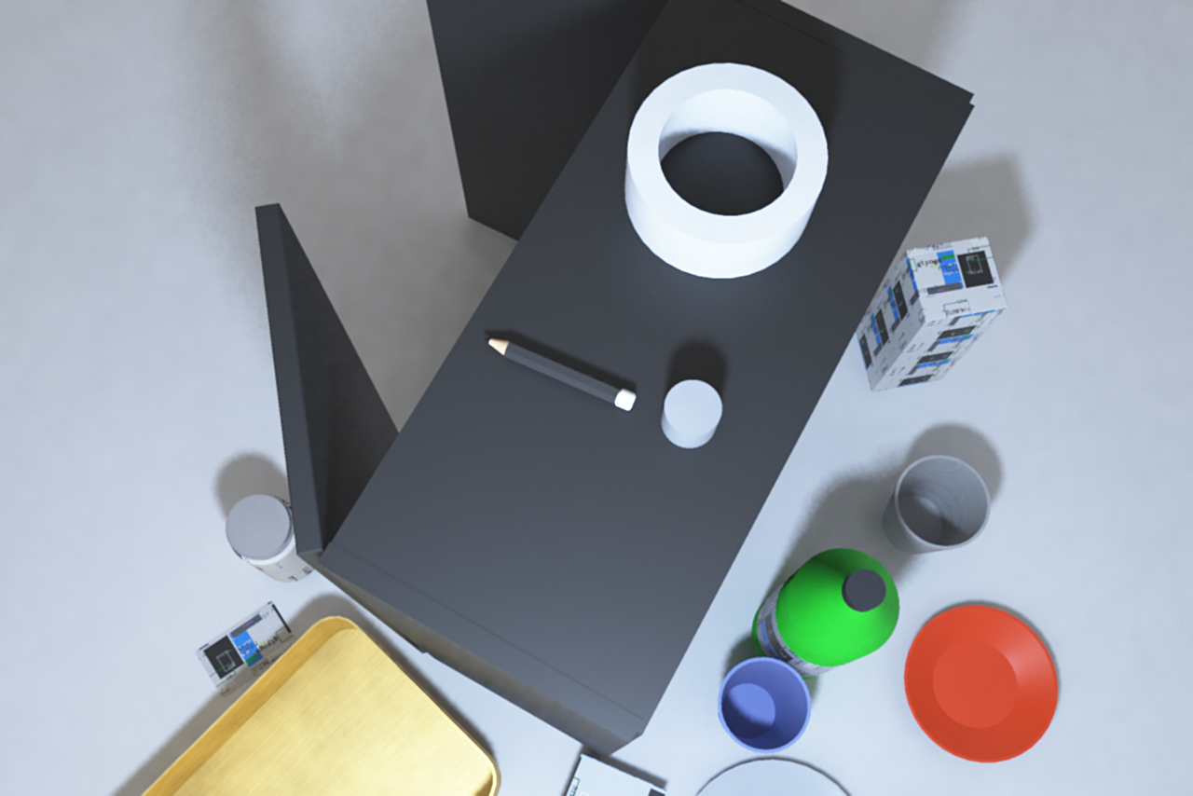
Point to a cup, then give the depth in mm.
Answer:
(764, 705), 1224 mm

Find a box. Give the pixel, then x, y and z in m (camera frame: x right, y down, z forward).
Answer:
(930, 312), at (0.289, -0.074, 1.113)

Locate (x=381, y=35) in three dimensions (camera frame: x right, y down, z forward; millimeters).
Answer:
(-238, -401, 1426)

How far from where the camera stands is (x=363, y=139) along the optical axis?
1390 millimetres

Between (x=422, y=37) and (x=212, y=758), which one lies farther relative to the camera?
(x=422, y=37)

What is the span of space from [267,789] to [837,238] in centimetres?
78.6

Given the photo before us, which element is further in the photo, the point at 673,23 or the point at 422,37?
the point at 422,37

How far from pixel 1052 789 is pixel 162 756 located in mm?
837

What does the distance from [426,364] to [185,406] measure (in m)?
0.25

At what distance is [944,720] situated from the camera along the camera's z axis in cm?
121.9

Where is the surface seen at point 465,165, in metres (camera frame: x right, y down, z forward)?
(-0.126, -0.224, 1.237)

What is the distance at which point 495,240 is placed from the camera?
4.459 ft

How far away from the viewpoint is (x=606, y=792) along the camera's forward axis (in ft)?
3.80

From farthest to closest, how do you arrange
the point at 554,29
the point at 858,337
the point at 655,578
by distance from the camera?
the point at 858,337
the point at 554,29
the point at 655,578

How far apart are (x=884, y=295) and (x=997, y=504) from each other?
0.827 feet

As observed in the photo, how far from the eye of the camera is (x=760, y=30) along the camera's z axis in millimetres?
773

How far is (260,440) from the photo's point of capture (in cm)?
129.4

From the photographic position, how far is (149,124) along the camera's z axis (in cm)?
139.1

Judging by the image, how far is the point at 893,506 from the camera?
3.900ft
